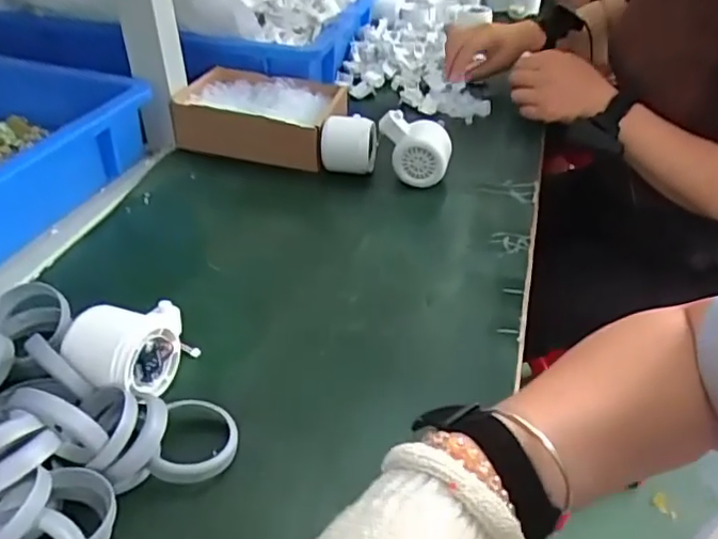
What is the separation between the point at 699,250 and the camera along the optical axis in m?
0.830

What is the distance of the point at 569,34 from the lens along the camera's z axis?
0.992m

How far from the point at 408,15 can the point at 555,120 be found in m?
0.497

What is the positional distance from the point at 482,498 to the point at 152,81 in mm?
683

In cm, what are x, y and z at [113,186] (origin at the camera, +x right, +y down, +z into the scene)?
(-25.3, -8.4, 69.5)

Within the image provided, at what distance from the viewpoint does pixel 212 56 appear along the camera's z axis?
83.4 cm

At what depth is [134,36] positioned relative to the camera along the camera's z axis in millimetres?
755

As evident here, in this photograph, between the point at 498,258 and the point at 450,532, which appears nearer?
the point at 450,532

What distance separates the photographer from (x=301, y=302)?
1.703ft

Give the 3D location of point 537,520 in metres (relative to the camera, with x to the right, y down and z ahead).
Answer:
(0.084, 0.118, 0.273)

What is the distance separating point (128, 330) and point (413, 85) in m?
0.626

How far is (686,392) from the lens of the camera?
0.320 meters

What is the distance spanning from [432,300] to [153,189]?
0.344 metres

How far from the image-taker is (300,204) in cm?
66.4

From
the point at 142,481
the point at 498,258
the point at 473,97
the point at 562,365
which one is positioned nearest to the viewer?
the point at 562,365

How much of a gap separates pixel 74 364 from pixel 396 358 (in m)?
0.221

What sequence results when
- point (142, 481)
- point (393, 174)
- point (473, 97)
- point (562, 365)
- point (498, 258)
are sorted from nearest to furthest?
point (562, 365)
point (142, 481)
point (498, 258)
point (393, 174)
point (473, 97)

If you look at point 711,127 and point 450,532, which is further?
point 711,127

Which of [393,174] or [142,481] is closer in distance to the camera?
[142,481]

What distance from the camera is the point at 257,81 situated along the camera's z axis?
2.705 ft

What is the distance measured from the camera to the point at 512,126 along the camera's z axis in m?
0.837

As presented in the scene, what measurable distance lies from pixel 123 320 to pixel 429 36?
85.4 cm

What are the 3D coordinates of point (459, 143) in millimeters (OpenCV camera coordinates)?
(133, -162, 813)
